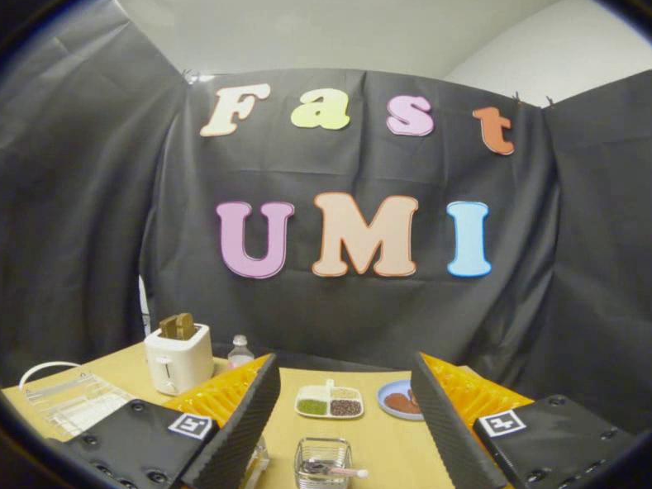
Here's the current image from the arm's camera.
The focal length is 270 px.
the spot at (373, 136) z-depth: 97 cm
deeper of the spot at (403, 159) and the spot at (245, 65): the spot at (245, 65)
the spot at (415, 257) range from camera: 88 cm
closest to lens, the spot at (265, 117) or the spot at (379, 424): the spot at (379, 424)
